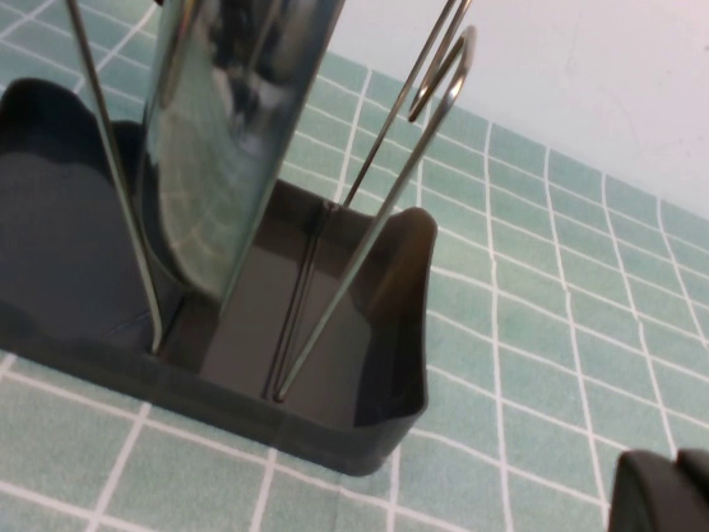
How far does the surface at (209, 283) lie from the point of view of this shot? No need to be exact. -> From the look of it, the surface at (209, 283) is 23 centimetres from the camera.
How far away from the viewer does the dark tray @ (45, 231) sit? No need to be exact. -> The dark tray @ (45, 231) has a depth from the camera of 33 centimetres.
